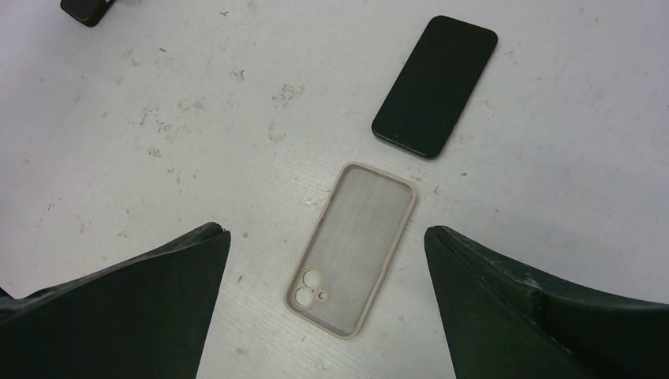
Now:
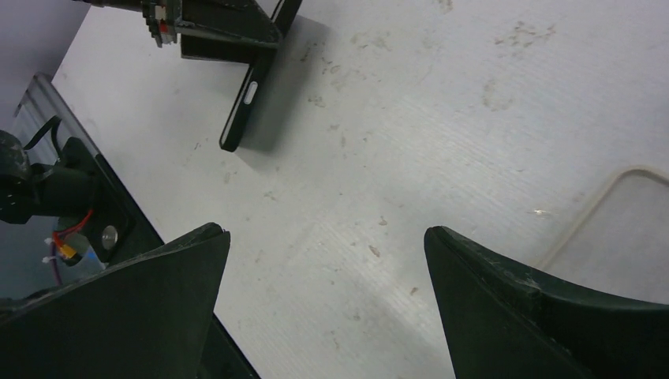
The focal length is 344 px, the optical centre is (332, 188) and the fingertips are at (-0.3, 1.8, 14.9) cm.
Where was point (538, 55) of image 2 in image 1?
[297, 104]
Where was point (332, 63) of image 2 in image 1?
[164, 123]
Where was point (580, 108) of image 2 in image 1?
[323, 134]
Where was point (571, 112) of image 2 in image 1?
[319, 137]
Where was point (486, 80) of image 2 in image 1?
[269, 123]
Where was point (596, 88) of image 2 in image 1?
[330, 120]
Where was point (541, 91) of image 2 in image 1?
[301, 126]
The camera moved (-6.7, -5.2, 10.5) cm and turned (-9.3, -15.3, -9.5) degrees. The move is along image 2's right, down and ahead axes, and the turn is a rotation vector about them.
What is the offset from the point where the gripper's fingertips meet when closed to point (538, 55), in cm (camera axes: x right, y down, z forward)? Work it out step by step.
Same point in image 1: (297, 104)
Lens distortion: small
Corrected for the turn = (297, 104) rotated by (9.3, 15.3, 9.5) degrees = (410, 43)
Shift in x = 410 - 538 = -128 px
Pixels from centre = 410 - 332 = 78 px
Depth = (focal length × move right - pixels from centre × move ahead) / shift = (344 × (-6.7) - 78 × 10.5) / (-128) = (-2304.8 - 819) / (-128) = -3123.8 / (-128) = 24.4 cm
Right of the camera ≈ 14.9 cm
Down from the camera ≈ -9.6 cm
Offset = (right, down, depth) - fingertips = (14.9, -9.6, 24.4) - (-0.3, 1.8, 14.9) = (15.2, -11.4, 9.5) cm
If I closed now, would that point be between the fingertips? no
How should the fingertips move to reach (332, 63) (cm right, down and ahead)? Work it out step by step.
Same point in image 1: (164, 123)
Lens distortion: small
Corrected for the turn = (164, 123) rotated by (9.3, 15.3, 9.5) degrees = (278, 52)
Shift in x = 278 - 332 = -54 px
Pixels from centre = 278 - 332 = -54 px
Depth = (focal length × move right - pixels from centre × move ahead) / shift = (344 × (-6.7) - (-54) × 10.5) / (-54) = (-2304.8 - (-567)) / (-54) = -1737.8 / (-54) = 32.2 cm
Right of the camera = (x - centre x) × depth / focal length = (332 - 332) × 32.2 / 344 = 0.0 cm
Down from the camera = (y - centre y) × depth / focal length = (63 - 188) × 32.2 / 344 = -11.7 cm
Offset = (right, down, depth) - fingertips = (0.0, -11.7, 32.2) - (-0.3, 1.8, 14.9) = (0.3, -13.5, 17.3) cm
If I closed now, would that point be between the fingertips? no
